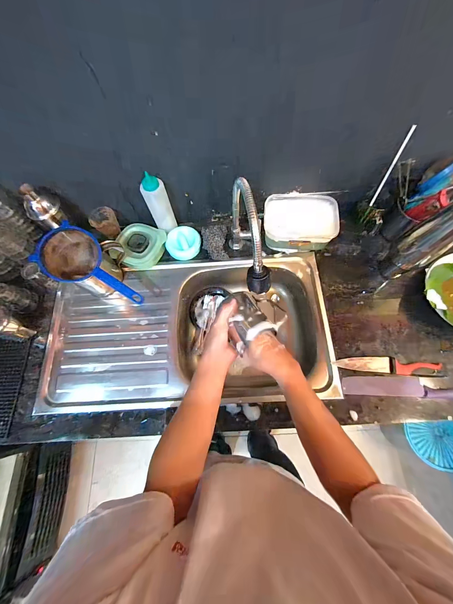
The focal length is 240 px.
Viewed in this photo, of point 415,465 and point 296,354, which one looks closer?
point 296,354

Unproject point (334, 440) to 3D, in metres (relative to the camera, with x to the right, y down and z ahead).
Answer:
(0.161, 0.207, 0.361)

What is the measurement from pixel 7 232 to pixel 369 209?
0.98 m

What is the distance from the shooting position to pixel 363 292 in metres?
0.67

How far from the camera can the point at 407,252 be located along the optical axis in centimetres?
59.7

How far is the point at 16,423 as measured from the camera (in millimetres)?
579

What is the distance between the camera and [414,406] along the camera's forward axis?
54.8cm

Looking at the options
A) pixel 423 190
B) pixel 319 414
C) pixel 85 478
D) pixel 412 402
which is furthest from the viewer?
pixel 85 478

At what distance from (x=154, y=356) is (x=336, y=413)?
464 mm

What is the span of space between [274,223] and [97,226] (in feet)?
1.72

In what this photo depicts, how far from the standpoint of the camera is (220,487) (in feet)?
1.13

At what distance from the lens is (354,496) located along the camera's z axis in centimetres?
35.5

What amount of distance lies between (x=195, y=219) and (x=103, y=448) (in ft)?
4.29

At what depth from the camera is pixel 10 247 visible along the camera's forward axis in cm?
63.9

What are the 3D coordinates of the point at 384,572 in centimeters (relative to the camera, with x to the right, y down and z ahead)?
(14.5, 24.8, 22.2)

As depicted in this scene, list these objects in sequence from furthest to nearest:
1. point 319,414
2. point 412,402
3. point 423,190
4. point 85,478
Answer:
point 85,478, point 423,190, point 412,402, point 319,414

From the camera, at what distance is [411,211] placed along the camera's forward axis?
0.65 metres

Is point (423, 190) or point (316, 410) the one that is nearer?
point (316, 410)

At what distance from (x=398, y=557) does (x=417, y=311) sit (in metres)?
0.58

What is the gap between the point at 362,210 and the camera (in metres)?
0.69

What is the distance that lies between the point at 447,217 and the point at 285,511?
59.2 cm

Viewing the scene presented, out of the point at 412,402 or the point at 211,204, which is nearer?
the point at 412,402

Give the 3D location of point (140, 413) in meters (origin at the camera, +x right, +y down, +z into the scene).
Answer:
(-0.208, 0.271, 0.587)
